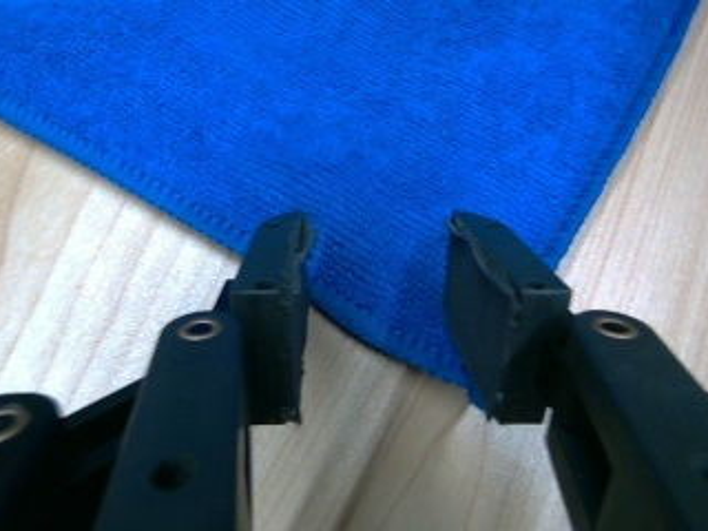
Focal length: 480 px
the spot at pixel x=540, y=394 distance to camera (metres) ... 0.08
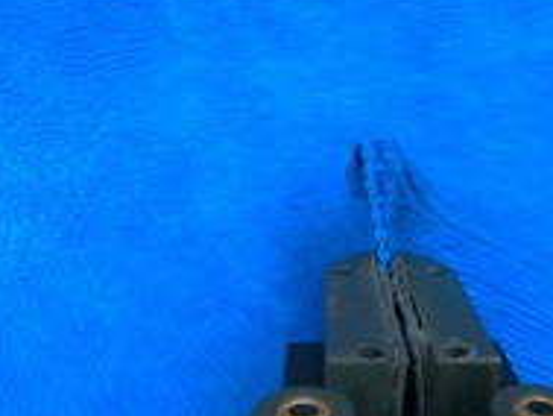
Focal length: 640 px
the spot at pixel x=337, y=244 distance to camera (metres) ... 0.12
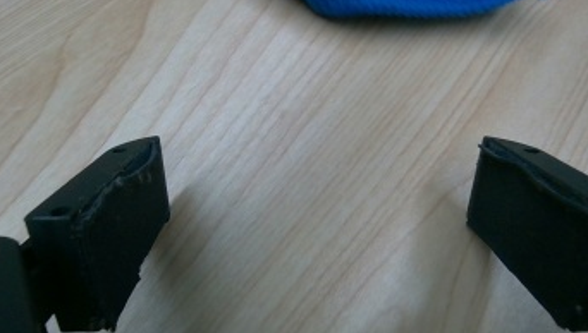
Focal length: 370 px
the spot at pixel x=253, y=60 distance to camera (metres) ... 0.12
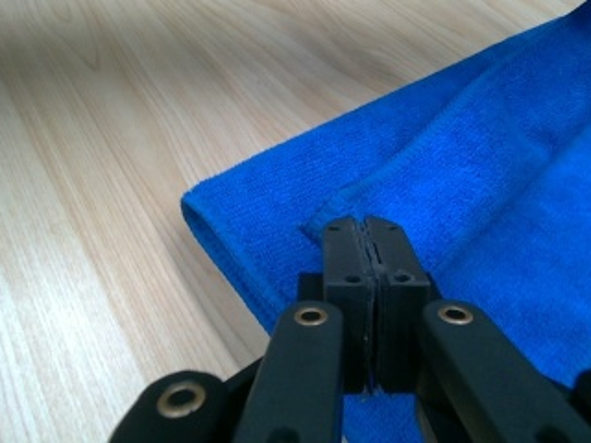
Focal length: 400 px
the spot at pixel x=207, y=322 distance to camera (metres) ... 0.15
